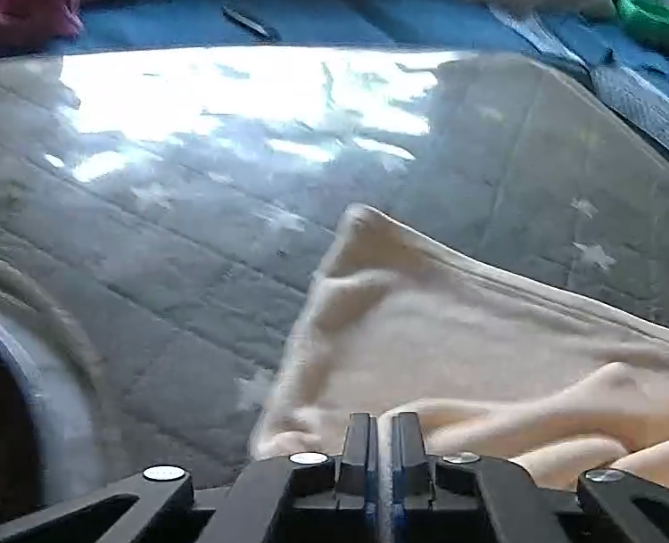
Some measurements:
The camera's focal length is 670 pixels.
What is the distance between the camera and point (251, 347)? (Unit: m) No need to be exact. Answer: 0.29
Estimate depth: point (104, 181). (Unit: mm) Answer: 362
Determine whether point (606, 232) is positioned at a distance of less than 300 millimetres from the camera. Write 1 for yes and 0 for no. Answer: 0
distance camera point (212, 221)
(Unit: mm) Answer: 353
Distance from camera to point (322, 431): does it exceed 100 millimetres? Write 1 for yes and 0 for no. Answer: 1
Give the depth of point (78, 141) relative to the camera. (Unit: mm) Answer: 389
